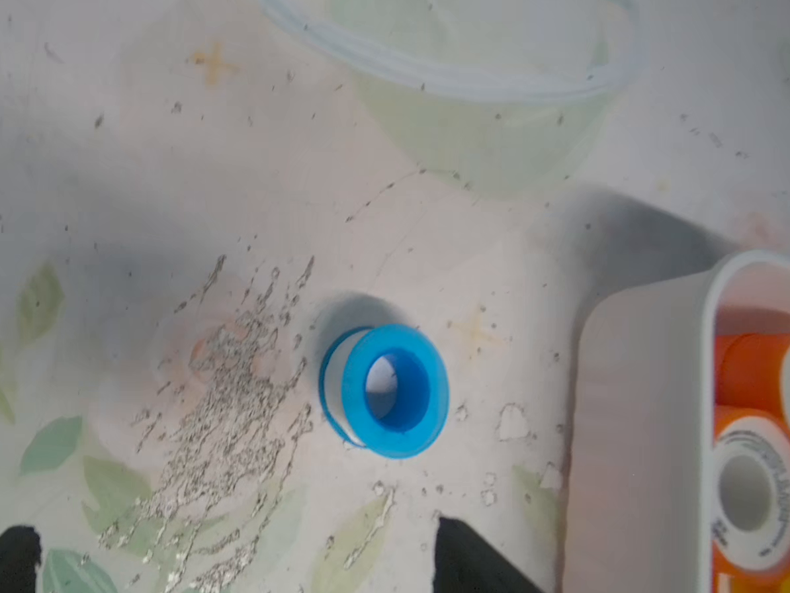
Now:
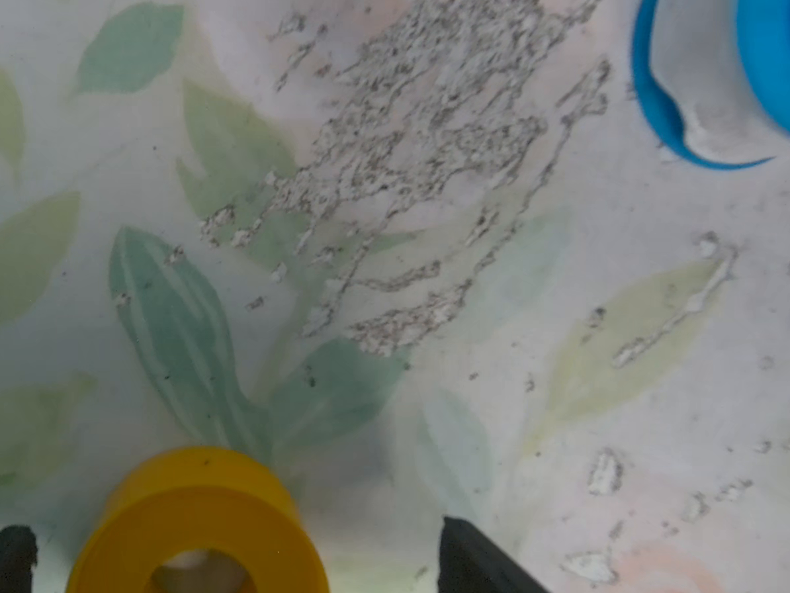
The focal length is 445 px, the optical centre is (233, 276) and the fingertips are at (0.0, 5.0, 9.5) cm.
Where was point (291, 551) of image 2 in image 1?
out of view
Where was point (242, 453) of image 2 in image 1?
out of view
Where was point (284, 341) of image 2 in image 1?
out of view
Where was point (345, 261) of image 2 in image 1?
[186, 540]
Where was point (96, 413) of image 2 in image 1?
out of view
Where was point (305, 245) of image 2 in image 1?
[161, 536]
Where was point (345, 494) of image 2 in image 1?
out of view
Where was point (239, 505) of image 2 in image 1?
out of view
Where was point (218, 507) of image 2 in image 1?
out of view
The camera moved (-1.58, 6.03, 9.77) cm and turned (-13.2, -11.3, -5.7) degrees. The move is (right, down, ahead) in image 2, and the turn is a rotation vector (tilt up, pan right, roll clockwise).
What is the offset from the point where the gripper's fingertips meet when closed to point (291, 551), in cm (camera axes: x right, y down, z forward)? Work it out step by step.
Same point in image 1: out of view, so can't triangulate
Depth by eye ≈ 9.1 cm
Right of the camera ≈ 1.2 cm
Down from the camera ≈ 5.3 cm
Offset = (right, down, depth) − fingertips = (1.2, 5.3, 9.1) − (0.0, 5.0, 9.5) = (1.2, 0.3, -0.4) cm
Between the fingers? yes
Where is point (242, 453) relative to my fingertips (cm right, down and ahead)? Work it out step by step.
Same point in image 1: out of view, so can't triangulate
Depth by eye ≈ 10.7 cm
Right of the camera ≈ 0.2 cm
Down from the camera ≈ 4.0 cm
Offset = (right, down, depth) − fingertips = (0.2, 4.0, 10.7) − (0.0, 5.0, 9.5) = (0.2, -1.0, 1.2) cm
Between the fingers? no
